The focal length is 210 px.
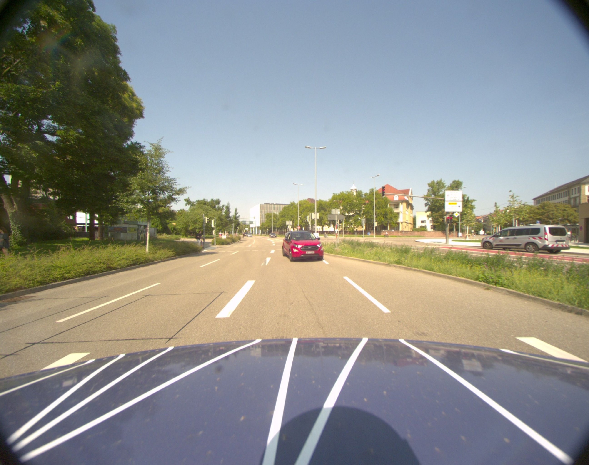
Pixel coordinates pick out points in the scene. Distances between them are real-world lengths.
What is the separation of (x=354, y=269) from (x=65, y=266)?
413 inches

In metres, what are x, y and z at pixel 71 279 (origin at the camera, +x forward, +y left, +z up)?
(6.91, 7.50, -1.49)

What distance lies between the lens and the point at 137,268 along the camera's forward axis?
9.86 m

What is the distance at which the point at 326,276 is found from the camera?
782cm

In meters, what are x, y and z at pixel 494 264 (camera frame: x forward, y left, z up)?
(6.05, -5.82, -0.88)

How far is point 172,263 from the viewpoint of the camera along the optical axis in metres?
12.5

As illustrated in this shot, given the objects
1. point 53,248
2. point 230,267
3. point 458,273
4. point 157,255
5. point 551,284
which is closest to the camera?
point 551,284

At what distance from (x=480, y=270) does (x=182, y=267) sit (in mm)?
12291

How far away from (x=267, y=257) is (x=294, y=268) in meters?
4.55

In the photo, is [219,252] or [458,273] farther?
[219,252]

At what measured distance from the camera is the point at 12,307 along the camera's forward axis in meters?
5.18

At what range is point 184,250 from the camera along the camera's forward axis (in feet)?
47.3

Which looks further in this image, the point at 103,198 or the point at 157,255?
the point at 103,198

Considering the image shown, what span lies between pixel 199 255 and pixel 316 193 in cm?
1589

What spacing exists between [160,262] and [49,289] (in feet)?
17.2

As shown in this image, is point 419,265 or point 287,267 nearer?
point 419,265

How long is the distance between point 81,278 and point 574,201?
13353 cm

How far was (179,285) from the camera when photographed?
6935 mm

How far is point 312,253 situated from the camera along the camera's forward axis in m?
10.7

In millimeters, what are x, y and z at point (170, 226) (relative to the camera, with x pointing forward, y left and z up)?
(49983, 30173, 1914)

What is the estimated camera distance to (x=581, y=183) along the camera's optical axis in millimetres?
73793

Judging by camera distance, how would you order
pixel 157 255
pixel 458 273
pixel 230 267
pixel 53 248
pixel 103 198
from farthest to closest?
pixel 53 248, pixel 103 198, pixel 157 255, pixel 230 267, pixel 458 273

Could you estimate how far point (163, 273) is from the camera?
358 inches
